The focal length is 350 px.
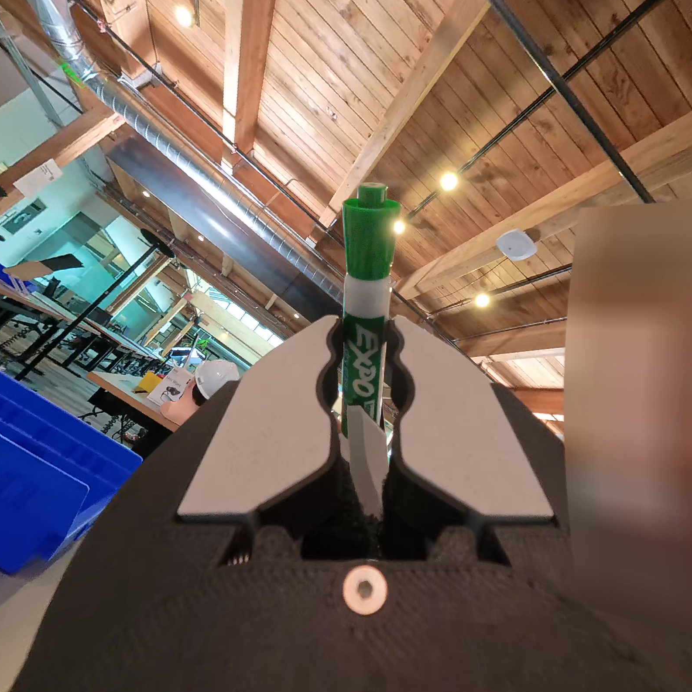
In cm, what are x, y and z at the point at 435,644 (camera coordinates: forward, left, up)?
(4.3, -1.1, -3.7)

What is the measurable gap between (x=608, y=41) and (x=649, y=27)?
172 mm

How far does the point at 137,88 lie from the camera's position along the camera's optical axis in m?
3.94

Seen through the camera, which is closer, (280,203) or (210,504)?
(210,504)

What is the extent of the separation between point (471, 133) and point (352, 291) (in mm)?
2971

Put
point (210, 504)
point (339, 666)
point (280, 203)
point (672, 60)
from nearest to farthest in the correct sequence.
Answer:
point (339, 666) → point (210, 504) → point (672, 60) → point (280, 203)

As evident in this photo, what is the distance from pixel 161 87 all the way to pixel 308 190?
1.93m

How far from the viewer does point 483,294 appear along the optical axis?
3.79 metres

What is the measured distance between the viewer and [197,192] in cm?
439.4

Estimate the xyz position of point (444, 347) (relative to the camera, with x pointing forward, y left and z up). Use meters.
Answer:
(0.105, -0.031, 0.000)

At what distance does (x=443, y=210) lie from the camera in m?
3.23

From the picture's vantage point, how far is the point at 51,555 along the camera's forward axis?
37.5cm

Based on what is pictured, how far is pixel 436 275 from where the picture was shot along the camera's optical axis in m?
3.46

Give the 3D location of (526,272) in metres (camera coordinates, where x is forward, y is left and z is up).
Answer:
(3.254, -1.738, 0.696)

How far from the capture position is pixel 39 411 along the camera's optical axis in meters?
0.56

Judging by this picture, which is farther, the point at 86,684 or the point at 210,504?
the point at 210,504

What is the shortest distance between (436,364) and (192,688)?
7.9 centimetres

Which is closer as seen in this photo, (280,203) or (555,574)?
(555,574)

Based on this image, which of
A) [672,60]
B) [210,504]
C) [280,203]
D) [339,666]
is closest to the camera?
[339,666]

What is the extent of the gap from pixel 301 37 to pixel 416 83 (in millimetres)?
1209

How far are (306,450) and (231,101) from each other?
392.8 cm

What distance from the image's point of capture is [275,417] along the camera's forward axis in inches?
3.27

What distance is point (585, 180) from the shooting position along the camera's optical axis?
2174 millimetres
